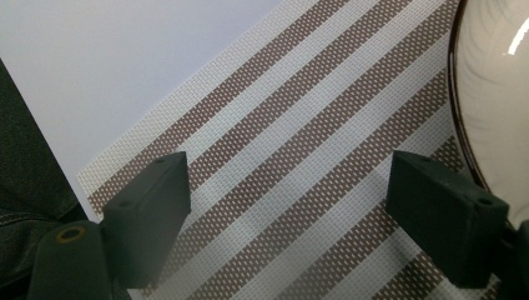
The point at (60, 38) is 0.0 cm above the work surface.
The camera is 11.9 cm above the work surface.
